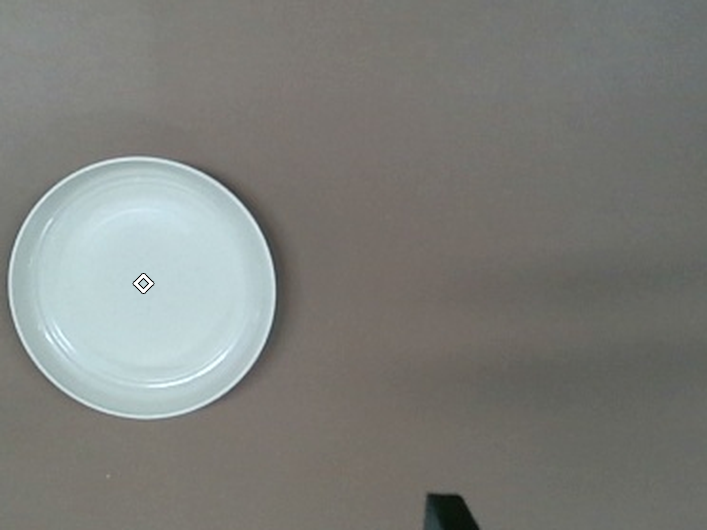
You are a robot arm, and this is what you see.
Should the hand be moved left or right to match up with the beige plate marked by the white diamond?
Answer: left
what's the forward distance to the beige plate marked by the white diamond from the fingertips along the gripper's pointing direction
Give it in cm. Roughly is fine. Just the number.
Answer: 40
